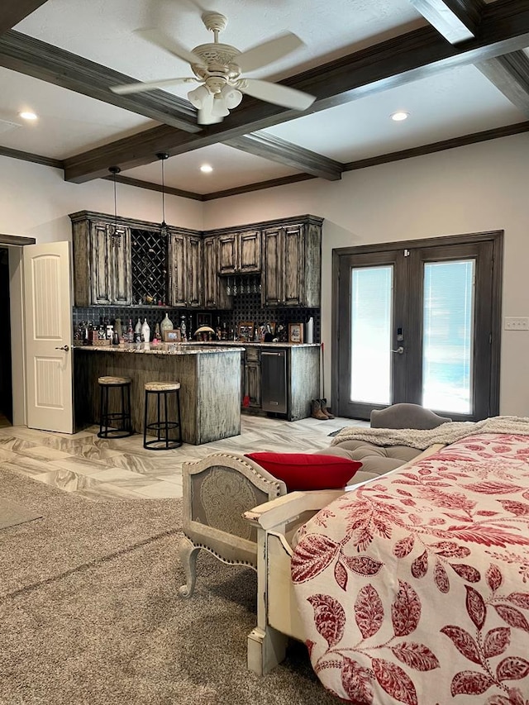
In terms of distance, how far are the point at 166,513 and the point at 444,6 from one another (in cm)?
348

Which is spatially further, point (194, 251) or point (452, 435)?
point (194, 251)

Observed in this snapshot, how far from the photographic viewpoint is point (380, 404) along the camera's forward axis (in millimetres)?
6590

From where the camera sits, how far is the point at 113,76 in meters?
4.24

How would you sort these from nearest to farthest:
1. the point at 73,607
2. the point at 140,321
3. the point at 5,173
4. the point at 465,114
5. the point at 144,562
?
the point at 73,607
the point at 144,562
the point at 465,114
the point at 5,173
the point at 140,321

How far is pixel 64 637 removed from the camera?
6.88 feet

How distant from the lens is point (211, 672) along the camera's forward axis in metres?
1.88

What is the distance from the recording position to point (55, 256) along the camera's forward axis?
6.08m

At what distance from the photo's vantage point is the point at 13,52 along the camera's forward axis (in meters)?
3.71

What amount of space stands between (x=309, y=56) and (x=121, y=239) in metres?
3.82

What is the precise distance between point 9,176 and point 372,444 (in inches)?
208

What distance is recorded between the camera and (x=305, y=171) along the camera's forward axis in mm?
6488

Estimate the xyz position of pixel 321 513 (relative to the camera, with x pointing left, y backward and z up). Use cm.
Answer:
(-18, -172, -52)

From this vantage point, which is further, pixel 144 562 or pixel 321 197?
pixel 321 197

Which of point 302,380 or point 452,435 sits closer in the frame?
point 452,435

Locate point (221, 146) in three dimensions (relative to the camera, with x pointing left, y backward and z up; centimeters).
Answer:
(50, -612, 236)

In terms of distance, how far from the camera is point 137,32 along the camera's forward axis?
3.07 metres

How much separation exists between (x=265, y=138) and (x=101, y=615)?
4866 millimetres

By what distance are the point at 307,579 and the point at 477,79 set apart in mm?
4318

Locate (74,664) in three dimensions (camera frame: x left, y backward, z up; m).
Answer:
(0.69, -1.93, -1.13)

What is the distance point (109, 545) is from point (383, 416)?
2.20 metres

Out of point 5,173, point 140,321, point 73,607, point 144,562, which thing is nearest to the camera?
point 73,607

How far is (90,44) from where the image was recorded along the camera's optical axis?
3.82m
